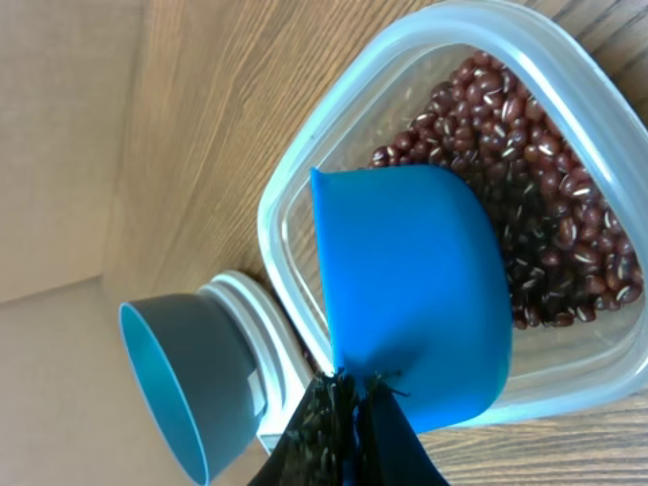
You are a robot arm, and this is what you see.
Give me the depth of pixel [525, 137].

~12.6 cm

depth check: pixel [591, 197] beyond pixel [77, 361]? (yes/no)

No

Estimate the distance that separates pixel [238, 30] and pixel [439, 448].

~31.3 cm

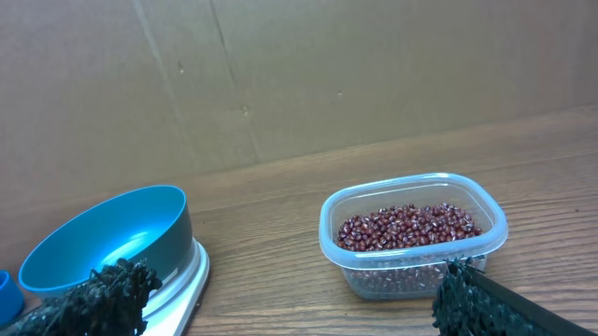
Give me the depth of pixel [210, 155].

~65.6 cm

depth check: pixel [578, 35] beyond pixel [415, 297]? (yes/no)

Yes

Estimate the distance that separates pixel [415, 297] and pixel [49, 220].

~73.7 cm

